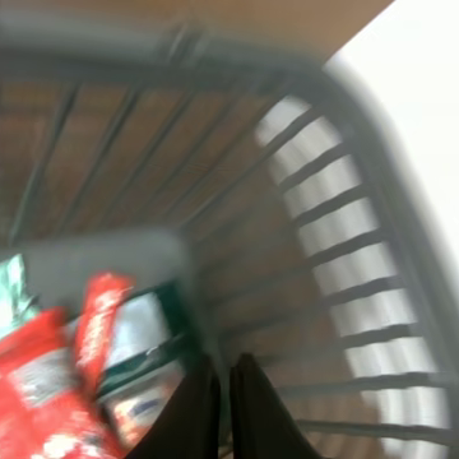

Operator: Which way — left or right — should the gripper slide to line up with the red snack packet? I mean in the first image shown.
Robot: left
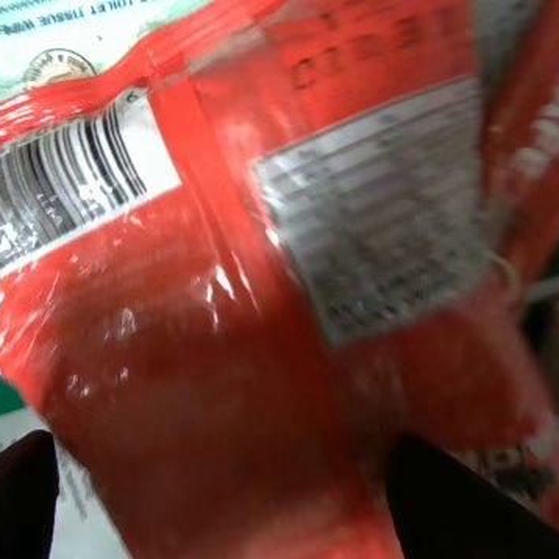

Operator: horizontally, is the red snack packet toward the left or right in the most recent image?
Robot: left
